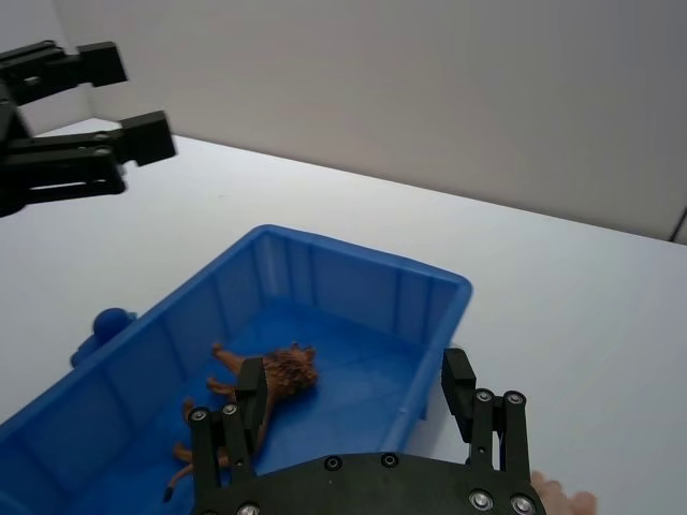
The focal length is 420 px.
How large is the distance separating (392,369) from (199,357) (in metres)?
0.140

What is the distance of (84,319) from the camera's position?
367 mm

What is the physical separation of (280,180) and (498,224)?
281 mm

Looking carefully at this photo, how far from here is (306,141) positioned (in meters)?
0.602

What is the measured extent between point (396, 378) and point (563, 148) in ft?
1.047

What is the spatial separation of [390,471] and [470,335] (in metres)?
0.249

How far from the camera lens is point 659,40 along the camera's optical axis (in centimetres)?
36.7

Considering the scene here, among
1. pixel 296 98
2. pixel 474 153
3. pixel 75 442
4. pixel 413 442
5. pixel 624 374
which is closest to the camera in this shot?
pixel 75 442

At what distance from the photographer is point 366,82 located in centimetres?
51.5

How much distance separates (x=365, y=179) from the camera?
1.838 feet

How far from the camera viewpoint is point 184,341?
0.286m

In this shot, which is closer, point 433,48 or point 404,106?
point 433,48

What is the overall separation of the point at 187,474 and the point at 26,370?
0.573 feet

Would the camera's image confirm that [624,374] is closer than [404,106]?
Yes

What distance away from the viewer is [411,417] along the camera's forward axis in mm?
203

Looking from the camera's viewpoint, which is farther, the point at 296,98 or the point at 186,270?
the point at 296,98

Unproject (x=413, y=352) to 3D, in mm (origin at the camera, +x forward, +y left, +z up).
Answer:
(321, -54, -72)

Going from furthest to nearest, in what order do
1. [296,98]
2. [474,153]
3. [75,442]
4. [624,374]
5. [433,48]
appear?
[296,98] → [474,153] → [433,48] → [624,374] → [75,442]

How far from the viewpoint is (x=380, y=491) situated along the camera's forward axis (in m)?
0.102

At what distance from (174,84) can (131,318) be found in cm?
48.1

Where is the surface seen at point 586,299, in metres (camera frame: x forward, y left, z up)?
(0.369, -0.215, -0.037)

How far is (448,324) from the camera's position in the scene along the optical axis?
25.3 centimetres

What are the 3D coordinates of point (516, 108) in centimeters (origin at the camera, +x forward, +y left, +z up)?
(45.1, -18.7, 16.0)
